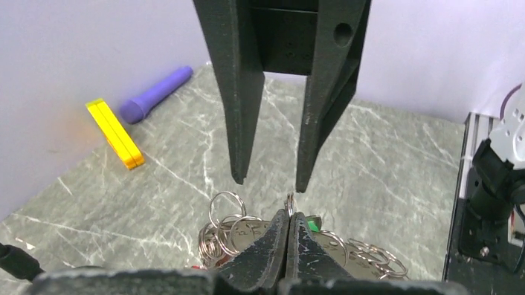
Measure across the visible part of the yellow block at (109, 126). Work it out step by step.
Physical span ≈ 14.6 cm
Edges: (92, 102), (137, 165)
Span in pixels = √((137 - 92)² + (165 - 102)²) = 77 px
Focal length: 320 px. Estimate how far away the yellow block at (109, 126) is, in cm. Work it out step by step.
Depth = focal length × physical span / span in pixels = 320 × 14.6 / 77 = 60.7 cm
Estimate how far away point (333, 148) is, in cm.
66.5
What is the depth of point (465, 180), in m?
0.602
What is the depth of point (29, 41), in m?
0.509
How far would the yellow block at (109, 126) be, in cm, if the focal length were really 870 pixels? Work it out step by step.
Depth = focal length × physical span / span in pixels = 870 × 14.6 / 77 = 165.0 cm
